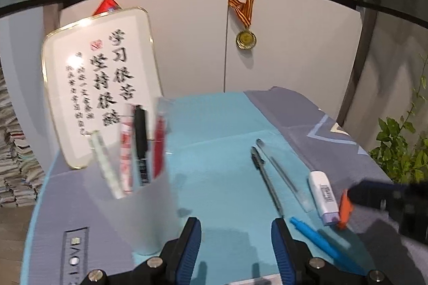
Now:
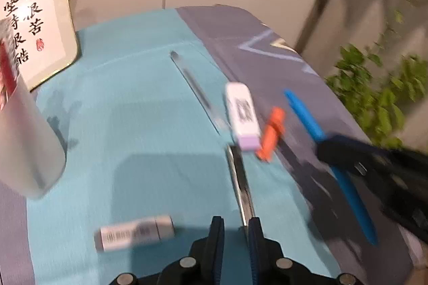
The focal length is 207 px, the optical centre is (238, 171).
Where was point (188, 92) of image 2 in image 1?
[279, 177]
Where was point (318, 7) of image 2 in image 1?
[354, 79]
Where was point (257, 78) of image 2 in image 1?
[328, 164]
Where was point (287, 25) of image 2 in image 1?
[330, 100]
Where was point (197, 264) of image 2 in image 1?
on the gripper
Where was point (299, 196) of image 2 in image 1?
[367, 253]
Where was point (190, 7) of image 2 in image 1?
[256, 92]
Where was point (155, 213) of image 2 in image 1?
[271, 270]
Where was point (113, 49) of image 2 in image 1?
[201, 130]
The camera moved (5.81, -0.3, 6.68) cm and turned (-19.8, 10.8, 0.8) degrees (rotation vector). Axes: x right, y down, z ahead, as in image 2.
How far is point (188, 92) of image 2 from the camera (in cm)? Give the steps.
Match in image 1: (279, 177)
Lens distortion: too large to triangulate
Depth ≈ 20.8 cm
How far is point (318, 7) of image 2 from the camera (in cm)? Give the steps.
Match in image 1: (354, 79)
Lens distortion: too large to triangulate
Depth ≈ 58.5 cm
